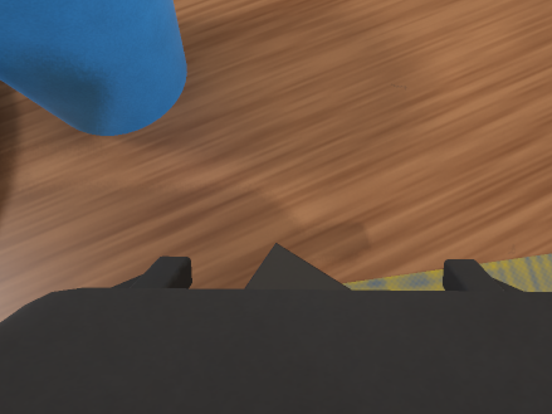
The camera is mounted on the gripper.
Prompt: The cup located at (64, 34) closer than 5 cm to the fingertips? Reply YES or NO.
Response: NO.

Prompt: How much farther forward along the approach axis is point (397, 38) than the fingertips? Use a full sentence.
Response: Along the tool axis, point (397, 38) sits beyond the tool tip by 9.9 cm.

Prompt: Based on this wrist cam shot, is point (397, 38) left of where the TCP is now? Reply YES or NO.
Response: NO.

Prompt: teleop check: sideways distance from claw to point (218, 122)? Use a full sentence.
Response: To be in line with point (218, 122), the fingertips should slide 4.2 cm left.

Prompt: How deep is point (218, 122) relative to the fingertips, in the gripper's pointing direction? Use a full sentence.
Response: For the fingertips to be even with point (218, 122), the arm must advance 7.4 cm.

